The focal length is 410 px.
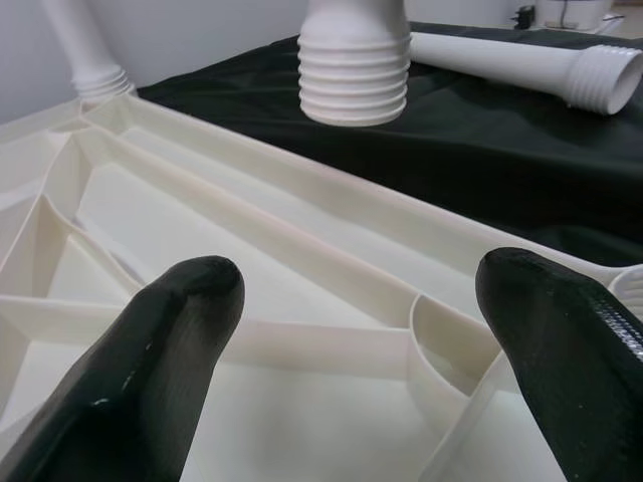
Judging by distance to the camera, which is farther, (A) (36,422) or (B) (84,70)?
(B) (84,70)

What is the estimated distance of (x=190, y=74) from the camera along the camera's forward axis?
55.9cm

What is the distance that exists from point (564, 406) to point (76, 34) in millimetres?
536

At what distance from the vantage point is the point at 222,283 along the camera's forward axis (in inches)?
3.47

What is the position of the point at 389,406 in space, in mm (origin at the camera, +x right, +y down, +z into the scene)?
(25, 65, 158)

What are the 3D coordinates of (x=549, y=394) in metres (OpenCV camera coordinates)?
(0.042, 0.029, 0.076)

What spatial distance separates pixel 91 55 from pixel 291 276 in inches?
15.90

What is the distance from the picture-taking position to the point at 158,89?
0.531 metres

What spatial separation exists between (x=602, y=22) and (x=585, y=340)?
1.082 meters

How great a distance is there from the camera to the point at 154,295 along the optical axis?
2.79 inches

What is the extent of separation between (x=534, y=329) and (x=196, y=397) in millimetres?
67

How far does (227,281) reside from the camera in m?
0.090

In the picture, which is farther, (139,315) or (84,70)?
(84,70)

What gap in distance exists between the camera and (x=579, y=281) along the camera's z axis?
73 millimetres

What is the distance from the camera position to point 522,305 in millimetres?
82

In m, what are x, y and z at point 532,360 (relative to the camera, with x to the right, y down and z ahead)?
(0.042, 0.024, 0.081)

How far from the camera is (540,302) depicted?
0.076 m

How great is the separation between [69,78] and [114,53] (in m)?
0.059

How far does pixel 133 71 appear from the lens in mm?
490
